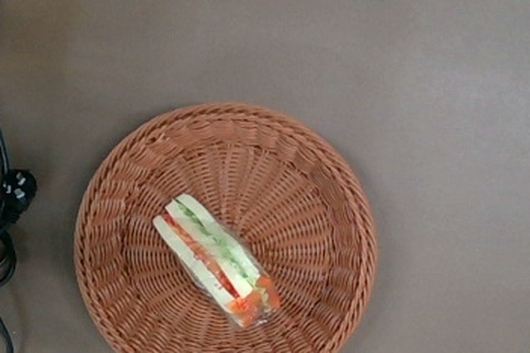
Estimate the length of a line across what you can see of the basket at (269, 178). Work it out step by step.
Actual size: about 29.2 cm
Edges: (76, 251), (376, 251)
Size in pixels = 376 - 76 = 300 px
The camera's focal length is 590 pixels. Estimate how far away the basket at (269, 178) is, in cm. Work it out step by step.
Depth = focal length * actual size / size in pixels = 590 * 29.2 / 300 = 57.4 cm
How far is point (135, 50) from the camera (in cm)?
59.2
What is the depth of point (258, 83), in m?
0.591
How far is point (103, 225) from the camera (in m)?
0.584
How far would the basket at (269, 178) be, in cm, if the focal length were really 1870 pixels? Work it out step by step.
Depth = focal length * actual size / size in pixels = 1870 * 29.2 / 300 = 182.0 cm
